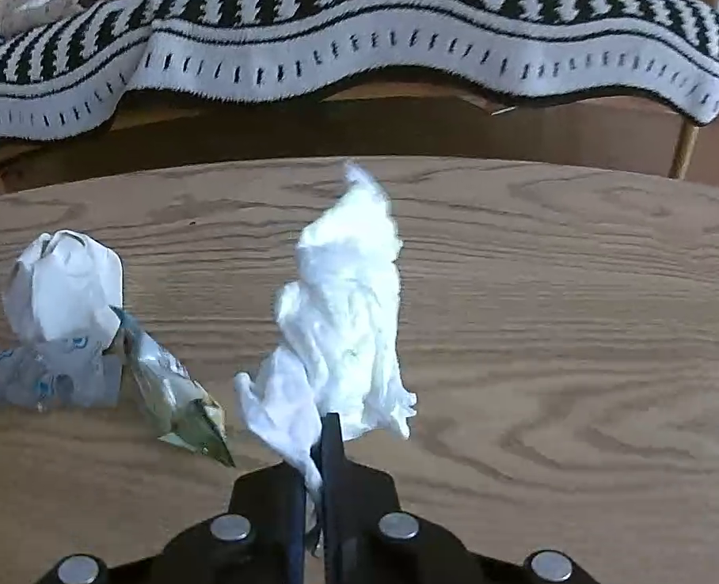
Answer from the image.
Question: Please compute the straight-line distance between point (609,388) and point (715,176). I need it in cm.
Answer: about 143.8 cm

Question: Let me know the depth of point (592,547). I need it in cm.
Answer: about 15.8 cm

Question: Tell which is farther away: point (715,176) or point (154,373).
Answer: point (715,176)

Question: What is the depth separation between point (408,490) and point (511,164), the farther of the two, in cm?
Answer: about 14.3 cm

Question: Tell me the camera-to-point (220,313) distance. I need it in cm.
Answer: about 24.8 cm

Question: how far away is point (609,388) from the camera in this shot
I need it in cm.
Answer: about 20.5 cm

